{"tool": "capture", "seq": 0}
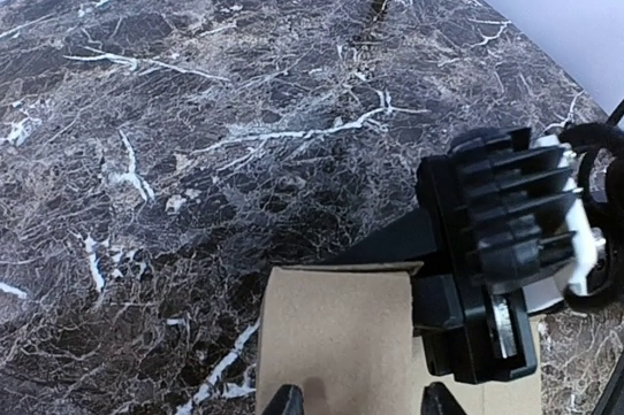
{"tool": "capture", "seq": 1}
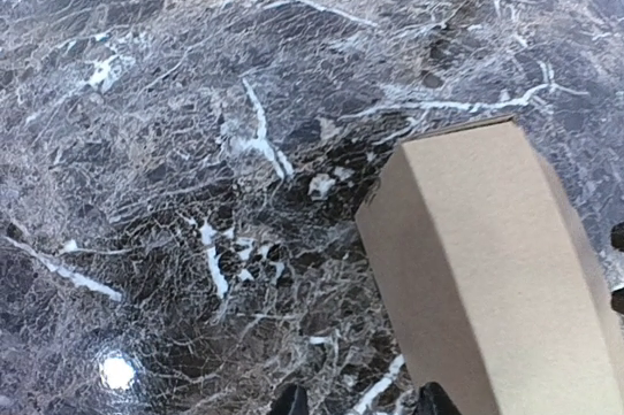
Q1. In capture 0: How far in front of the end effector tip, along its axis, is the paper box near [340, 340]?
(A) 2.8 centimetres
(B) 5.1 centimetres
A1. A

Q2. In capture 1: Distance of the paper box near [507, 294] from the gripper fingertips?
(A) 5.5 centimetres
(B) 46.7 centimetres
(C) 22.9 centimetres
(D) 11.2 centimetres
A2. A

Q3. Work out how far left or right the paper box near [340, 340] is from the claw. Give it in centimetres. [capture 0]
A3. Left 0.8 centimetres.

